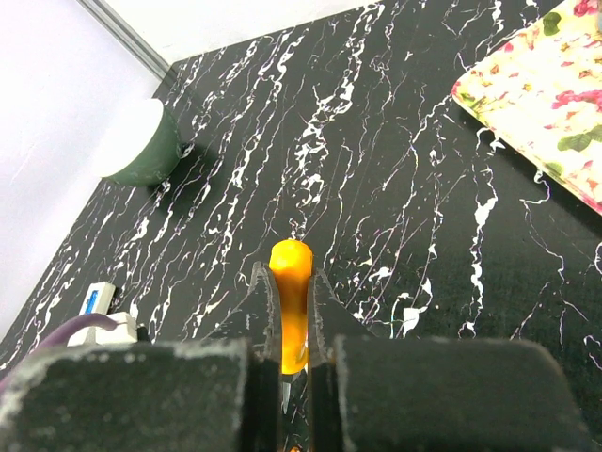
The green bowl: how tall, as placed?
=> 0.074 m
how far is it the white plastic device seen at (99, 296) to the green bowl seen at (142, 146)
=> 0.256 m
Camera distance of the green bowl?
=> 0.617 m
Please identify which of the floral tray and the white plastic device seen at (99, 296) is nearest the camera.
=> The floral tray
